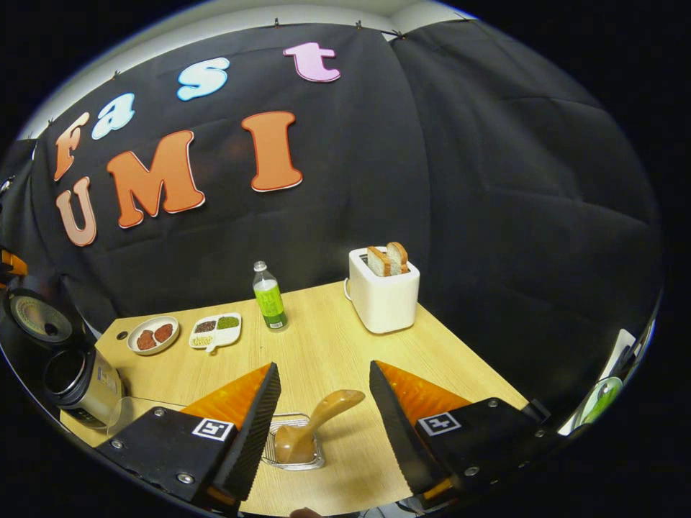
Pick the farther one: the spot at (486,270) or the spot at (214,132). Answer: The spot at (486,270) lies farther out.
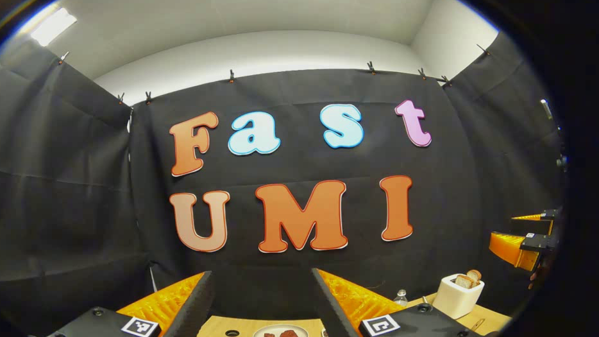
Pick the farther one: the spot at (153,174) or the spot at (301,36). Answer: The spot at (301,36) lies farther out.
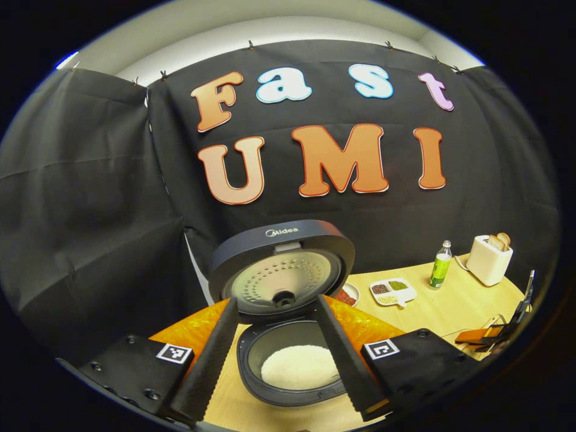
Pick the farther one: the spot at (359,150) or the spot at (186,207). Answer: The spot at (186,207) lies farther out.
